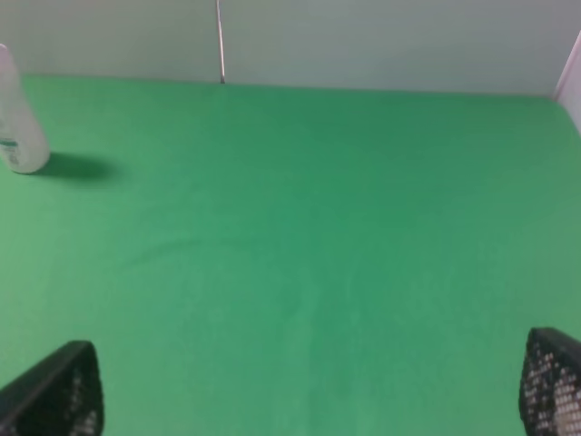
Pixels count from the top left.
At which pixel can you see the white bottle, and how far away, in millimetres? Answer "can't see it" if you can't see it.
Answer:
<15, 128>, 514 mm
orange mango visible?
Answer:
no
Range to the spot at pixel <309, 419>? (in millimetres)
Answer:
roughly 376 mm
